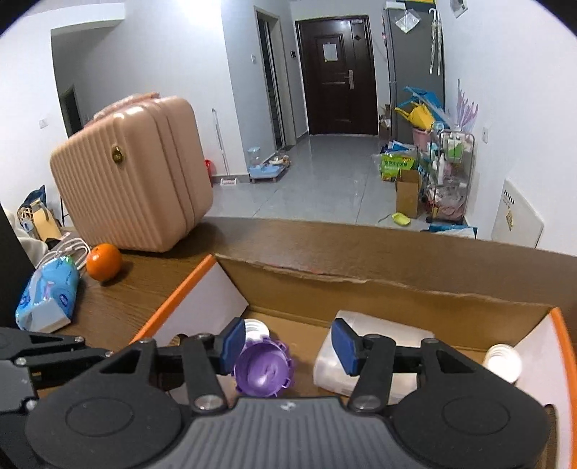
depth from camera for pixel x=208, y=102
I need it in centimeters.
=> 222.0 cm from the camera.
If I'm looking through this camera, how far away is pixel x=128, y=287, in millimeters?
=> Its depth is about 341 mm.
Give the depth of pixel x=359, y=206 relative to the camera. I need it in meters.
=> Close to 2.032 m.
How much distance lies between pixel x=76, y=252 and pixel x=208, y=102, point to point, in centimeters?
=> Roughly 235.3 cm.
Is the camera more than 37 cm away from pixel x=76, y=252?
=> Yes
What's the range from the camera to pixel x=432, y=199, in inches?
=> I'd say 65.0 in.
